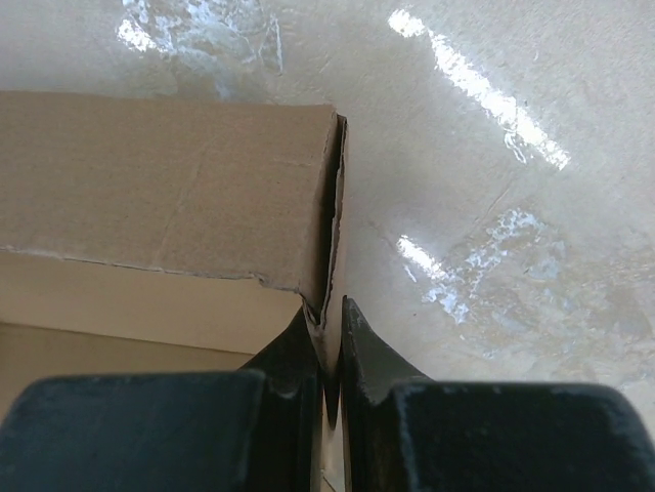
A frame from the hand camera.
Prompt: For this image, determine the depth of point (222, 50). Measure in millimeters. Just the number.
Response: 195

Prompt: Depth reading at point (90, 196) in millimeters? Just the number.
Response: 87

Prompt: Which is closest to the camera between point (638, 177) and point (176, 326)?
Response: point (638, 177)

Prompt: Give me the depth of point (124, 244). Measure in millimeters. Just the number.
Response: 80

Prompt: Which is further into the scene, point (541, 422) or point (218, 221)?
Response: point (218, 221)

